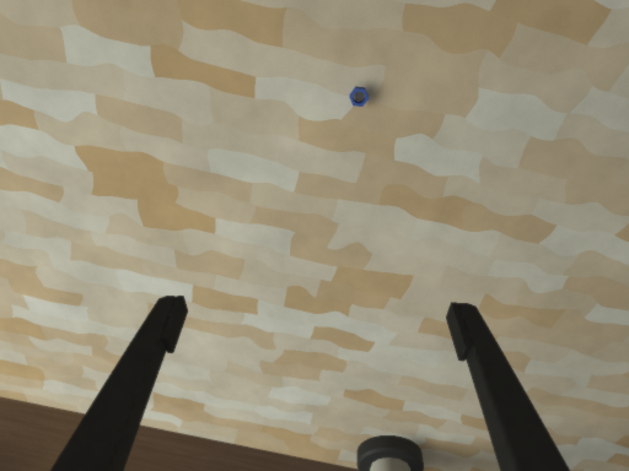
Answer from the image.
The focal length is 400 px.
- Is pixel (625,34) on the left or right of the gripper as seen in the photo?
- Right
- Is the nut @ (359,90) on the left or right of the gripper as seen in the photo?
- Right
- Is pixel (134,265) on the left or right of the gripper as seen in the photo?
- Left
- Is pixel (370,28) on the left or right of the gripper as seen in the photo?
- Right
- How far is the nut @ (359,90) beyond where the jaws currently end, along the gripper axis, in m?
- Approximately 0.225 meters
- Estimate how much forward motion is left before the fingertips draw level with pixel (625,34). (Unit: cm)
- Approximately 22.4 centimeters
